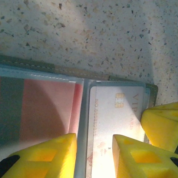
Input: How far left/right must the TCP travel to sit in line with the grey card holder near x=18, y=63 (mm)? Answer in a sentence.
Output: With respect to the gripper tips, the lateral displacement of the grey card holder near x=18, y=63 is 46 mm to the left.
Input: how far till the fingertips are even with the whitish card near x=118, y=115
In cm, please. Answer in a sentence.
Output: The fingertips would draw even with the whitish card near x=118, y=115 after a forward move of 2.6 cm.
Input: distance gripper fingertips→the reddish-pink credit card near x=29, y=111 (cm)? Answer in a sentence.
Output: Measured from the fingertips, the reddish-pink credit card near x=29, y=111 is 4.4 cm away.
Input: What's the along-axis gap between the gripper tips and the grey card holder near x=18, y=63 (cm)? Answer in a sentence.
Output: The forward offset of the grey card holder near x=18, y=63 from the gripper's fingertips along the approach axis is 1.6 cm.
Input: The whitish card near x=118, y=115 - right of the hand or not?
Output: Yes
